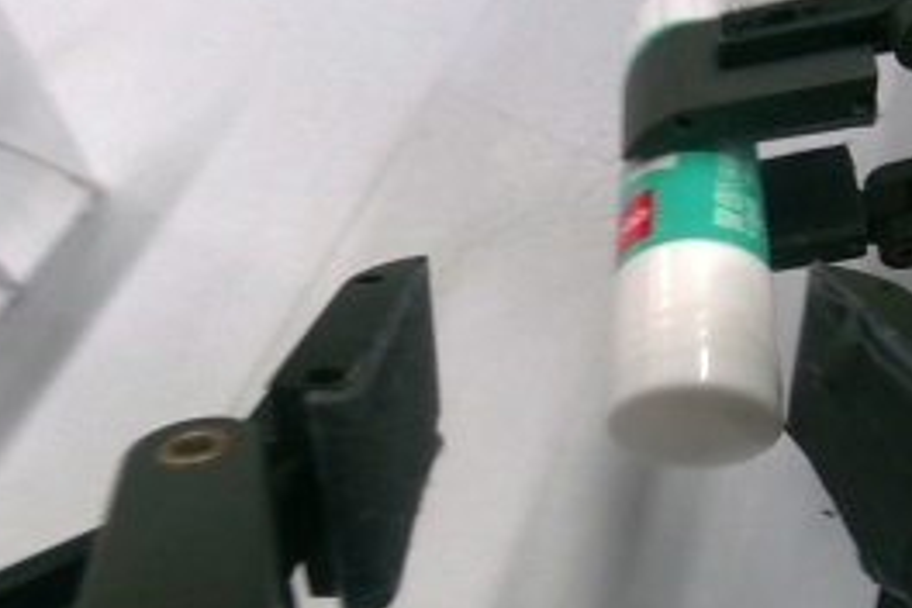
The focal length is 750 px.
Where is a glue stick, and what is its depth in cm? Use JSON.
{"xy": [696, 361], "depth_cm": 10.2}
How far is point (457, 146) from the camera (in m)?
0.263
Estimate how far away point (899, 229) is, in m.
0.141
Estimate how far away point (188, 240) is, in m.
0.230
